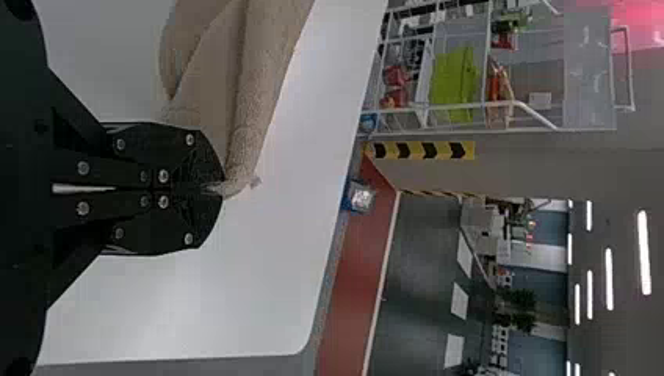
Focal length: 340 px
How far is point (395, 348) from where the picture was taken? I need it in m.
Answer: around 3.527 m
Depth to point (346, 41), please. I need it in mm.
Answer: around 668 mm
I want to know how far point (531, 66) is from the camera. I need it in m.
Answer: around 2.310 m
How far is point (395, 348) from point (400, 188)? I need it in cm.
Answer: around 170.5 cm
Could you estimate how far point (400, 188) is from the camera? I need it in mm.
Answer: around 3169 mm
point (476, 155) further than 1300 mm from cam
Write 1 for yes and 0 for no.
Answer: 1
